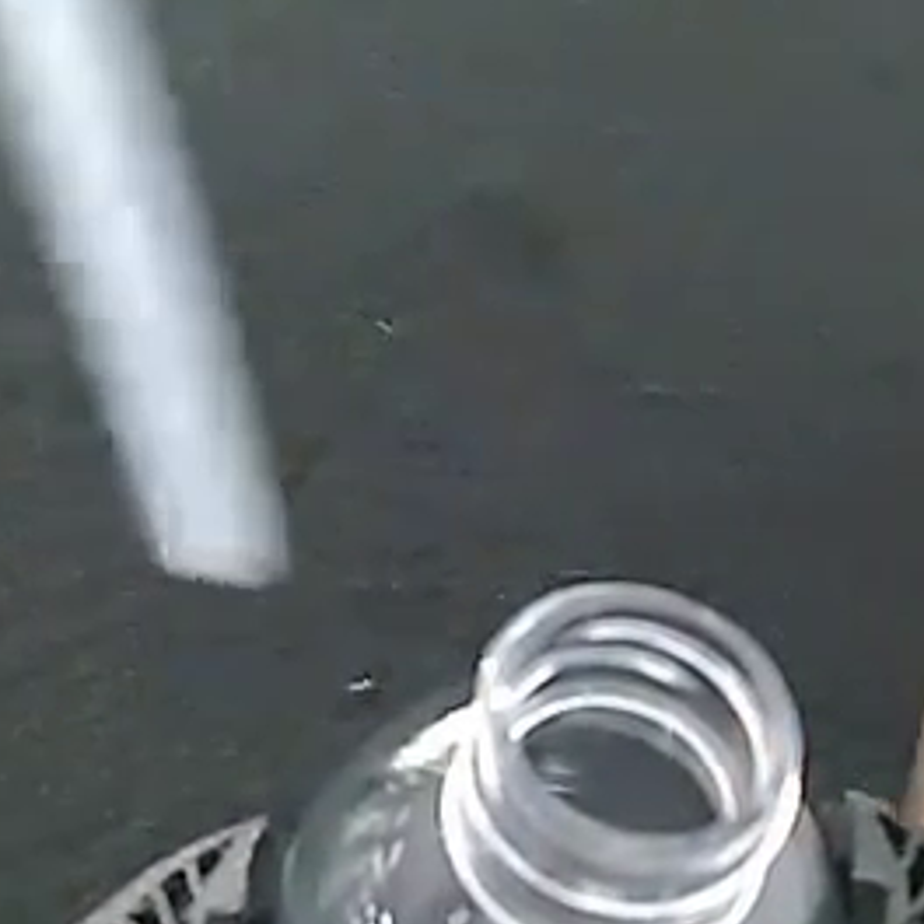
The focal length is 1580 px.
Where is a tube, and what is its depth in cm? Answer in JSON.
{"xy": [96, 180], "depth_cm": 32.7}
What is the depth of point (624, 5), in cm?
36.7
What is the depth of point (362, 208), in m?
0.323
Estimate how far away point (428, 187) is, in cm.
32.7
